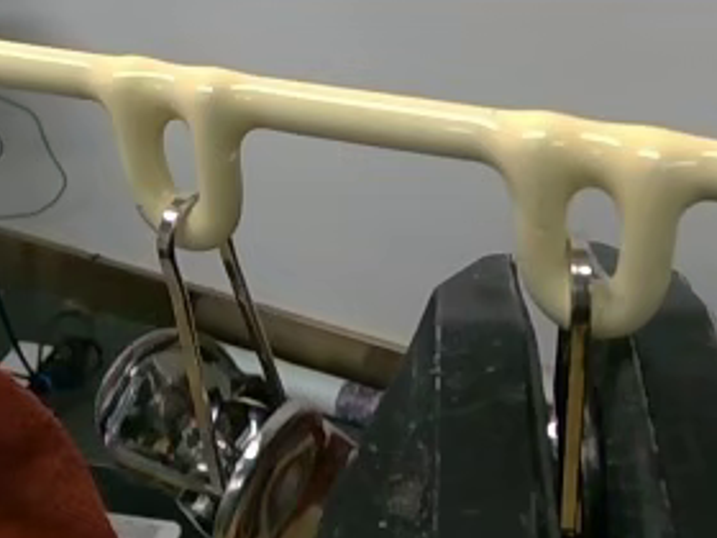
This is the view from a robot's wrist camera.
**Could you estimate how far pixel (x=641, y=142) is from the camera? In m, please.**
0.074 m

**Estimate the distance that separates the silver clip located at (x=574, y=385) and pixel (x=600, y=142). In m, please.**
0.020 m

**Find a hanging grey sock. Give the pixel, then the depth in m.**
I'd need a view that shows the hanging grey sock, and this one doesn't.

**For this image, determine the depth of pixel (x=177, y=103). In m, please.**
0.095 m

